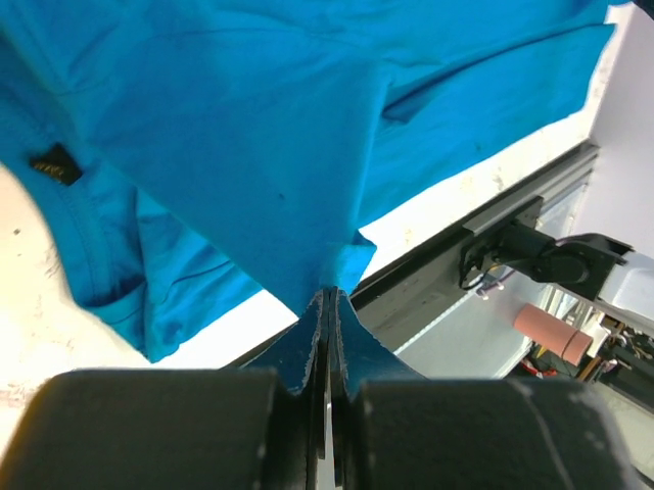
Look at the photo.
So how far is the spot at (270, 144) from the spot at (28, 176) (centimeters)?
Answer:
11.3 cm.
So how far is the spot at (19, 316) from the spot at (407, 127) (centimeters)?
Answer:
29.2 cm.
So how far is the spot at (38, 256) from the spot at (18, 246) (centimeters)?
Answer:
1.0 cm.
